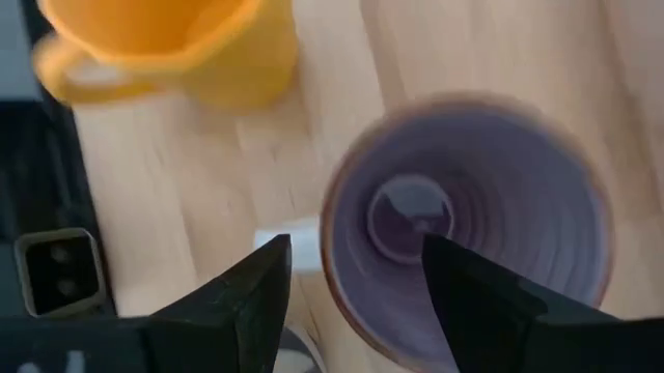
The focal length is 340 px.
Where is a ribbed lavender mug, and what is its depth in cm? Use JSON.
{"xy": [458, 171], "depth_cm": 15.0}
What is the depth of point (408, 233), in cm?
19.0
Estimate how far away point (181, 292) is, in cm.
20.9
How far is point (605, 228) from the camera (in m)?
0.096
